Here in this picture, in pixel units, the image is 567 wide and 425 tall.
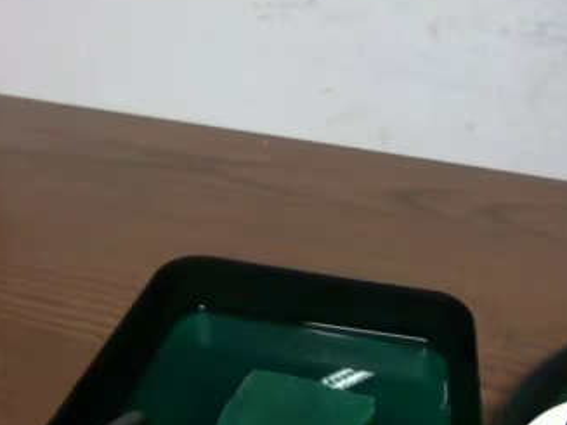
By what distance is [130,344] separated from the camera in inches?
12.67

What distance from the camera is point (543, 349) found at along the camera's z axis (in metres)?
0.345

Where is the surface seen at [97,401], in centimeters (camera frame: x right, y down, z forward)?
(-9.0, 9.4, 28.6)

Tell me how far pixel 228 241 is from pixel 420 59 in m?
0.263

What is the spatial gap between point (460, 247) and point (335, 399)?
8.89 inches

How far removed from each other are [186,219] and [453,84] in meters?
0.287

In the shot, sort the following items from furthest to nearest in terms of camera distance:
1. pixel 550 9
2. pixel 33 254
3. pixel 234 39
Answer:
1. pixel 234 39
2. pixel 550 9
3. pixel 33 254

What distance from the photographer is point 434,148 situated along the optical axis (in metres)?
0.583

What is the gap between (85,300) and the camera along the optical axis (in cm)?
37.9

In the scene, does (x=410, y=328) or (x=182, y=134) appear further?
(x=182, y=134)

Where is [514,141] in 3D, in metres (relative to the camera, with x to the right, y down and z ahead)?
(0.237, -0.073, 0.556)

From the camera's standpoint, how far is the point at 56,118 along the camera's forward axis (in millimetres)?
643

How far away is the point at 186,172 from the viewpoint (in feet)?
1.793

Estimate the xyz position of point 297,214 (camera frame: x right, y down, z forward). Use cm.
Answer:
(1.3, 0.2, 48.6)

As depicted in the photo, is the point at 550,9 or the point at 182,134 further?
the point at 182,134

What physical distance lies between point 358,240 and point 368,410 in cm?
20.1

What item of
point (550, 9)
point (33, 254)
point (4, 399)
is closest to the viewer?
point (4, 399)

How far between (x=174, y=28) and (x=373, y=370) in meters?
0.419

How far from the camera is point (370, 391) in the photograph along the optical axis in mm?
310

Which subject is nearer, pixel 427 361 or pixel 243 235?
pixel 427 361

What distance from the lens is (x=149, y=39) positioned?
0.607 m

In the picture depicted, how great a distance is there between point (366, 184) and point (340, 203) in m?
0.050

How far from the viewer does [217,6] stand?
57.0cm
